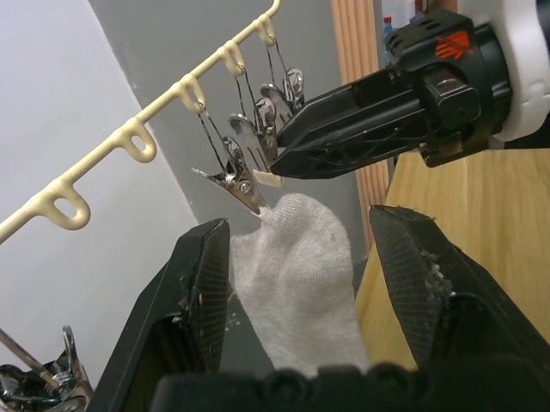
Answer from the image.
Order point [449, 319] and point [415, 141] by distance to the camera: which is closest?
Point [449, 319]

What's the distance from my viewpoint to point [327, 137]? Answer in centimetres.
About 14.4cm

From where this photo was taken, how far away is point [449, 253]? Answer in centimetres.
About 7.2cm

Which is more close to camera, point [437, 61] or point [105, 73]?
Point [437, 61]

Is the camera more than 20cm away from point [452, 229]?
Yes

